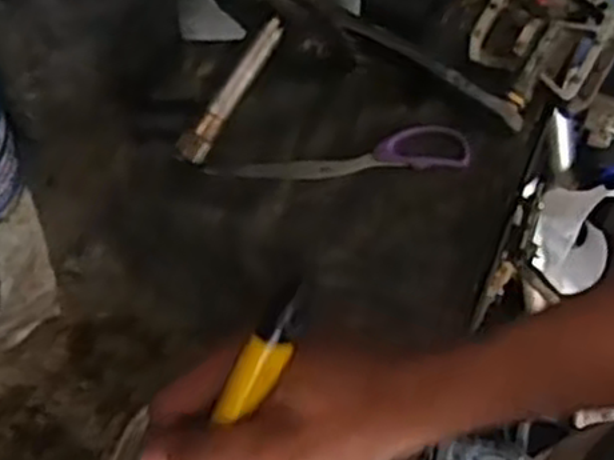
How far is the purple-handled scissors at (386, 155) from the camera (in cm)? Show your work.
Edge pixels: (203, 168), (469, 145)
Real size parallel to the image plane ~ 19.6 cm
Size in the image = sqrt((469 - 203)**2 + (168 - 145)**2) = 267 px
Focal length ~ 910 px
Depth = focal length * real size / size in the image = 910 * 19.6 / 267 = 66.8 cm
